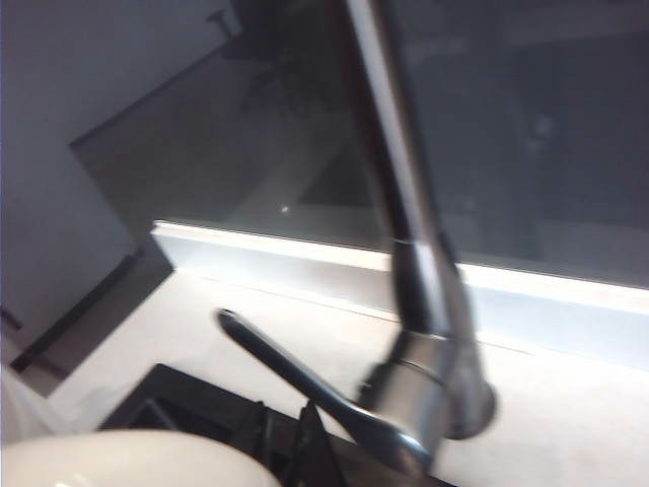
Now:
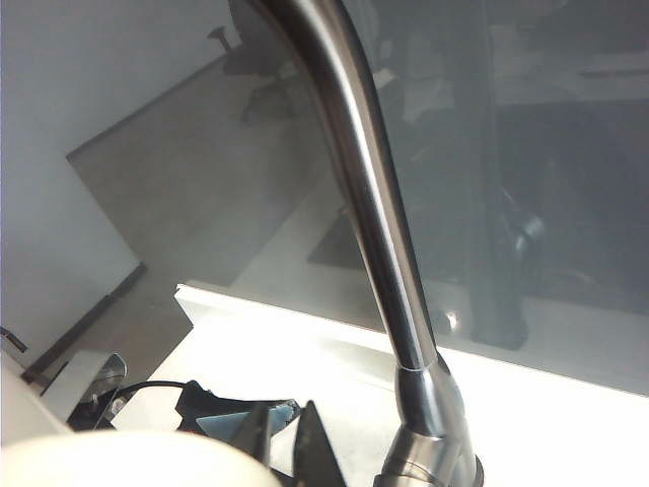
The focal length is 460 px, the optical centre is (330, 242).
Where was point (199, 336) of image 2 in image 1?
[182, 280]
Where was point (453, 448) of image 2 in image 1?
[462, 351]
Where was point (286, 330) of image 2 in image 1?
[273, 260]
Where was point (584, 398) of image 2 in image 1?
[617, 302]
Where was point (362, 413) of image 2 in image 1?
[357, 345]
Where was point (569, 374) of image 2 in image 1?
[598, 279]
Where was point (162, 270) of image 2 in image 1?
[140, 204]
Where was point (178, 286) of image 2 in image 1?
[156, 223]
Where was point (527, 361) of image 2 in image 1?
[548, 267]
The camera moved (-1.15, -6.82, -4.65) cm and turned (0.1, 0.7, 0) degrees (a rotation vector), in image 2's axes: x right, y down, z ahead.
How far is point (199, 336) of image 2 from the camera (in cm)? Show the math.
In image 1: (182, 280)
Lens distortion: small
Corrected for the turn = (182, 280) rotated by (-0.1, -0.7, 0) degrees = (176, 281)
Parallax in y = 281 - 336 = -55 px
Pixels from centre = 281 - 242 = 39 px
Depth = (focal length * move down - pixels from centre * move ahead) / parallax = (460 * (-6.82) - 39 * (-4.65)) / (-55) = (-3137.2 - (-181.35)) / (-55) = -2955.85 / (-55) = 53.7 cm
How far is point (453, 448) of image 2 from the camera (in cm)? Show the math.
In image 1: (462, 351)
Lens distortion: small
Corrected for the turn = (462, 351) rotated by (-0.1, -0.7, 0) degrees = (456, 351)
Parallax in y = 351 - 448 = -97 px
Pixels from centre = 351 - 242 = 109 px
Depth = (focal length * move down - pixels from centre * move ahead) / parallax = (460 * (-6.82) - 109 * (-4.65)) / (-97) = (-3137.2 - (-506.85)) / (-97) = -2630.35 / (-97) = 27.1 cm
